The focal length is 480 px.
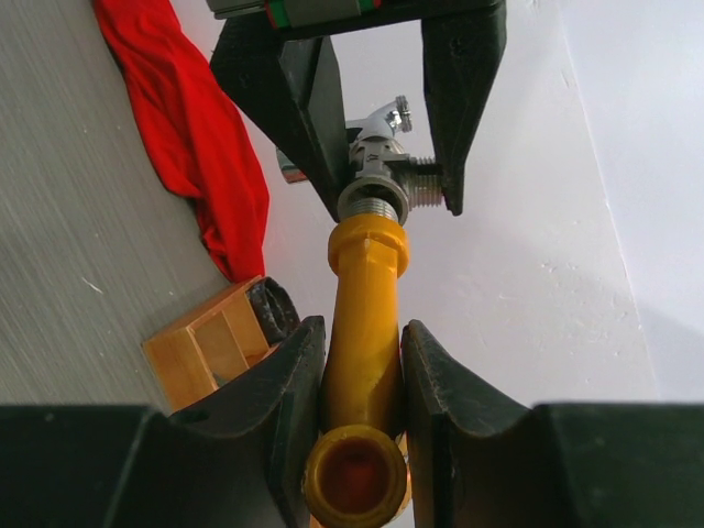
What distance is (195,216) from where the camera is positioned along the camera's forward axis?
66.8cm

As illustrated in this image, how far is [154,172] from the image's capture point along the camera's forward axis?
0.60 meters

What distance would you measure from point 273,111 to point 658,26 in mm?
751

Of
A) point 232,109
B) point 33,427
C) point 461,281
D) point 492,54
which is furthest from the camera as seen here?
point 461,281

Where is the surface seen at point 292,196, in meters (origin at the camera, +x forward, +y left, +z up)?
(0.732, 0.090, 0.103)

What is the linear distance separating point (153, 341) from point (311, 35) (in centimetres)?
38.5

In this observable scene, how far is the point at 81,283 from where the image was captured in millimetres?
403

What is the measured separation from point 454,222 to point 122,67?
501 mm

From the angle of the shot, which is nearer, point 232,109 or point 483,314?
point 232,109

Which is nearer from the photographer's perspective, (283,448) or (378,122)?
(283,448)

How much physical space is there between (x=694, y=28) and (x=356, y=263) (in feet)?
2.59

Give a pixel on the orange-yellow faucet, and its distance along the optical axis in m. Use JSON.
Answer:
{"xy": [366, 296], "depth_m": 0.134}

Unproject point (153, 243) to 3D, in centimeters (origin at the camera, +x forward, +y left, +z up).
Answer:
(53.4, 21.9, 2.2)

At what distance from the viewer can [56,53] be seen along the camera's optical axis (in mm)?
490

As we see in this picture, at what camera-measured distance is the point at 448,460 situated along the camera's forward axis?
61 millimetres

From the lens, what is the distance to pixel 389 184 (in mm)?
165

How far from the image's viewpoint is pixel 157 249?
54.0cm

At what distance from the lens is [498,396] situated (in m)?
0.08
